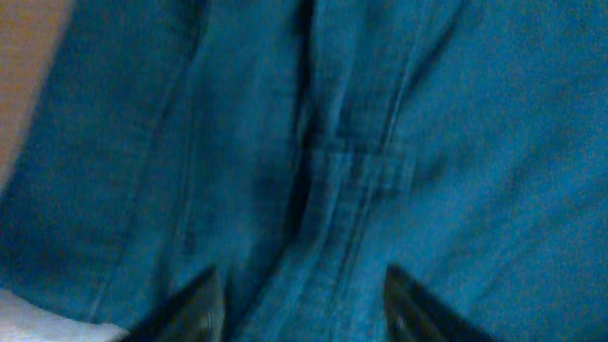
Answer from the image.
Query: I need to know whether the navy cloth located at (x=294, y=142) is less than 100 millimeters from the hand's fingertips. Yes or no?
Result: Yes.
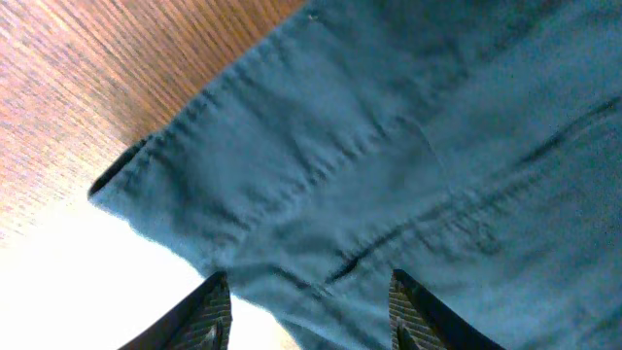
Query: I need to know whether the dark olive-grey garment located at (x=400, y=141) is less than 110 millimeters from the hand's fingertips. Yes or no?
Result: Yes.
